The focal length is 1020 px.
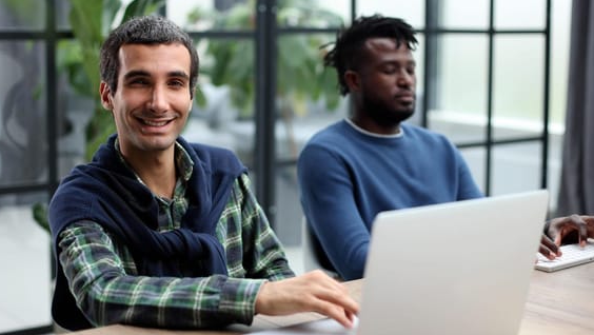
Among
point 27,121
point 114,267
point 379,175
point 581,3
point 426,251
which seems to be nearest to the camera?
point 426,251

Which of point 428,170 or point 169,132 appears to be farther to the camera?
point 428,170

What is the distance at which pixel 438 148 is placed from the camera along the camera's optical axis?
2.88 metres

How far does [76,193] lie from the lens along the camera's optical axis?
72.0 inches

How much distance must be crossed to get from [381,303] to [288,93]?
8.50 ft

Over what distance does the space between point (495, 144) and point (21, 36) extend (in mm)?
2350

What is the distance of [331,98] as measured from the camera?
4.03 metres

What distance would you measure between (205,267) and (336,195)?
0.74 meters

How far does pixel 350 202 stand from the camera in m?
2.60

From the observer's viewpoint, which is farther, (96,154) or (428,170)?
(428,170)

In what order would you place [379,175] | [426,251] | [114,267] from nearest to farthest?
1. [426,251]
2. [114,267]
3. [379,175]

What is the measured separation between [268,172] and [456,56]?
1152 millimetres

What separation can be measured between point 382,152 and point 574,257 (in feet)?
2.46

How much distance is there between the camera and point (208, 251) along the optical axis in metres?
1.90

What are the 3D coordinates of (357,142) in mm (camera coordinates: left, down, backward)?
(-164, -67, -2761)

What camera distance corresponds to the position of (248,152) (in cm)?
386

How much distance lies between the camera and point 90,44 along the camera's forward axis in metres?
3.22

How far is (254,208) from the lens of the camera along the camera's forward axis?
212cm

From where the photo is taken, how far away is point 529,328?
1.69 meters

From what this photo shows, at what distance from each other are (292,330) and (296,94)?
2.40 meters

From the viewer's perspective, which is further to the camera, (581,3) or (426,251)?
(581,3)

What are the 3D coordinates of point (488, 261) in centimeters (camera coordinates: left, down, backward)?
(-27, 13, -146)

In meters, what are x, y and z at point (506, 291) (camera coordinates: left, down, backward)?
(-0.31, 0.19, -1.53)
